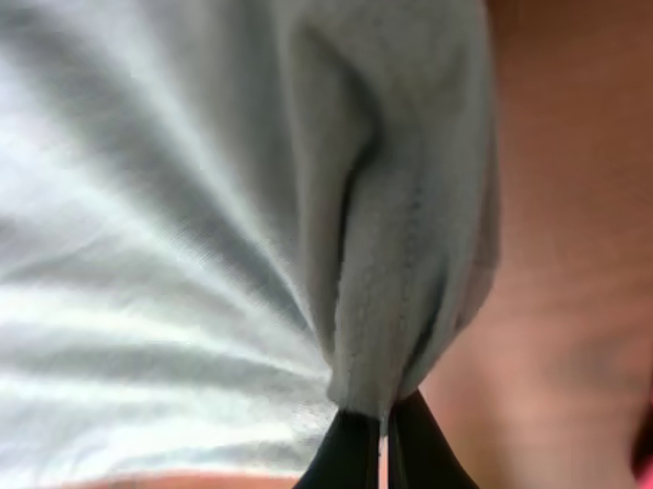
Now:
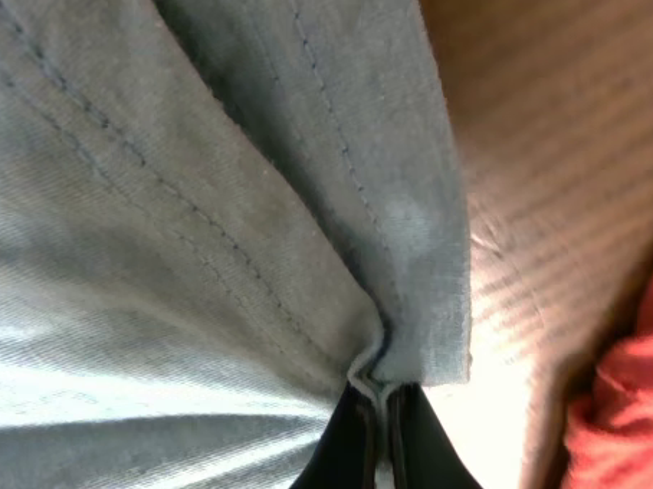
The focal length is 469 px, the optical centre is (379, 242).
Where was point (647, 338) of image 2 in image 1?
out of view
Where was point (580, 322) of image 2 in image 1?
out of view
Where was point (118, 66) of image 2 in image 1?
out of view
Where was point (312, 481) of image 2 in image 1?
on the gripper
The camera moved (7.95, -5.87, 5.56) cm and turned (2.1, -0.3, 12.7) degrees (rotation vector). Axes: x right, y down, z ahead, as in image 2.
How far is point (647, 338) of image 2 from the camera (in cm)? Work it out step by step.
In image 1: out of view, so can't triangulate
Estimated depth ≈ 9.0 cm
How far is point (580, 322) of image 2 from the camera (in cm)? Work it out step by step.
In image 1: out of view, so can't triangulate
Estimated depth ≈ 9.6 cm
